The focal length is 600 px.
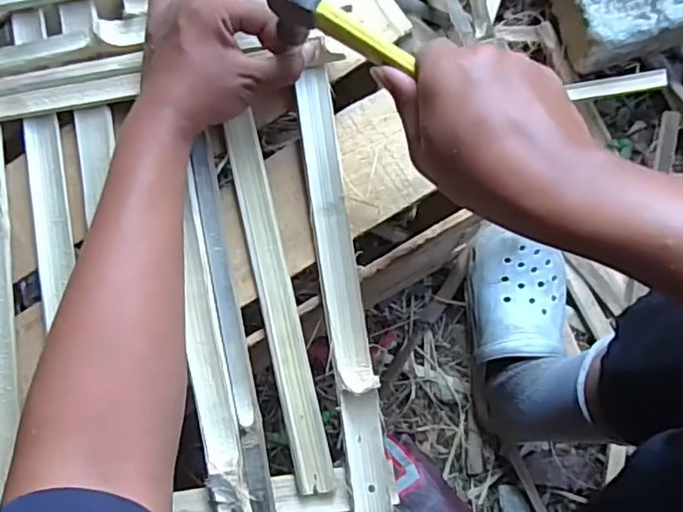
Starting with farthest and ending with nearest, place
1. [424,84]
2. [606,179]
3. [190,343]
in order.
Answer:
[190,343] > [424,84] > [606,179]

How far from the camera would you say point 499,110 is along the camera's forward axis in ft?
1.073

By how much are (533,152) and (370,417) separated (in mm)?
222

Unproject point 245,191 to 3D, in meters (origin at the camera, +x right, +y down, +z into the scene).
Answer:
(-0.076, -0.049, 0.462)

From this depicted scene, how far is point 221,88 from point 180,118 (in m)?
0.038

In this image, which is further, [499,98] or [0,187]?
[0,187]

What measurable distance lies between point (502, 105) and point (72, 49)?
33.9 centimetres

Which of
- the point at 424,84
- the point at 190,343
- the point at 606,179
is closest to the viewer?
the point at 606,179

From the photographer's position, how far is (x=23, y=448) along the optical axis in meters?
0.303

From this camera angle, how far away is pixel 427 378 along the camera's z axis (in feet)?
2.590

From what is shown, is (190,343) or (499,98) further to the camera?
(190,343)

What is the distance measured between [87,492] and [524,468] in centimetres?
62.2

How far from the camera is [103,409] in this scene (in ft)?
1.044

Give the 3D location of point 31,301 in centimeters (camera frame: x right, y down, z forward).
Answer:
(-25.1, 3.7, 46.0)

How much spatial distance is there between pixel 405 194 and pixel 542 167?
0.158 metres

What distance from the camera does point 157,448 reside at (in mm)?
334

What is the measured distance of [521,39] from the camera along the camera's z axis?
0.822 m

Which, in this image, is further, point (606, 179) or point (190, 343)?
point (190, 343)

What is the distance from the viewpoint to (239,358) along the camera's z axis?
1.477 feet

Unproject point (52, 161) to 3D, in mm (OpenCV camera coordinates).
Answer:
(-238, -77, 474)

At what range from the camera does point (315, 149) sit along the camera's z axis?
46.2 cm

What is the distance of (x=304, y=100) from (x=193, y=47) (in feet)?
0.312

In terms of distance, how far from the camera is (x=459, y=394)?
0.781 m
